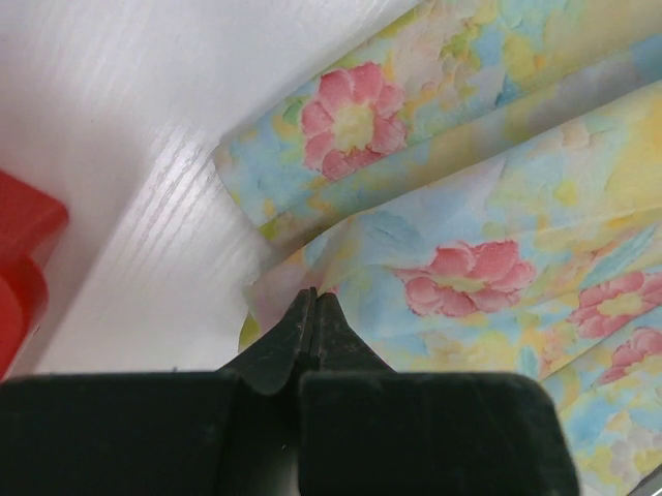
Operator: Looking at this photo, what's the depth of the spot at (444, 31)? Measure in millimeters. Leave out the unit.
Robot: 154
Operator: Looking at this photo, what's the depth of the spot at (222, 178)? Measure in millimeters. Leave out the unit.
Robot: 164
Operator: Give the depth of the spot at (5, 196) relative to the camera. Measure in millimeters. Leave out the unit.
Robot: 146
Operator: quick q: the spot at (191, 312) under 80 millimetres from the cam?
Robot: nope
Operator: i need the depth for the spot at (561, 31)
Measure in millimeters. Leave out the unit.
Robot: 160
Operator: Give the depth of the spot at (365, 173) relative to the camera. Measure in millimeters. Leave out the unit.
Robot: 173
Operator: Can you measure the spot at (5, 196) to the spot at (222, 178)? Measure in millimeters. Leave out the unit.
Robot: 78
Operator: Length of the straight line joining the spot at (444, 31) and the spot at (191, 312)? Measure in millimeters. Leave out the unit.
Robot: 167
